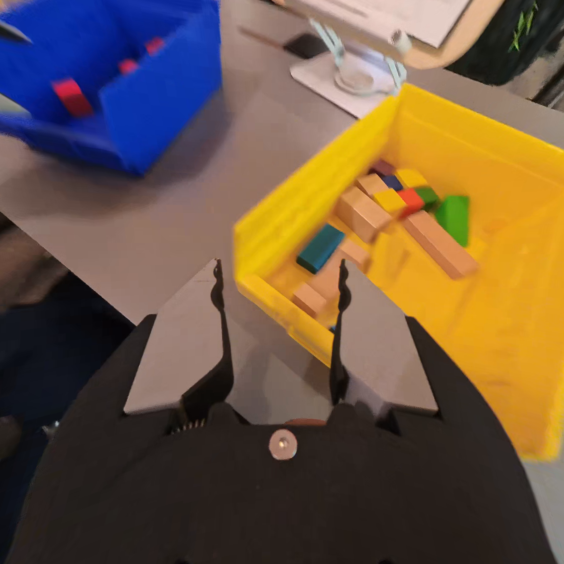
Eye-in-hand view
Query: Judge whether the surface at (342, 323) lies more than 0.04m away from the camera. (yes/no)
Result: yes
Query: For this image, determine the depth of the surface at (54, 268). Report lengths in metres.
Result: Somewhere near 0.414m.
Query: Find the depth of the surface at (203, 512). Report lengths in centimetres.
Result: Its depth is about 4.1cm.
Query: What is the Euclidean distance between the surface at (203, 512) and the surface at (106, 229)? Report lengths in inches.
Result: Close to 12.8in.
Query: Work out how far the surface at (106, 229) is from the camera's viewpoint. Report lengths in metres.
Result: Roughly 0.280m from the viewpoint.
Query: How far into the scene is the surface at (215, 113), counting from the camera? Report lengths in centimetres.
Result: The surface at (215, 113) sits about 39.1cm away.
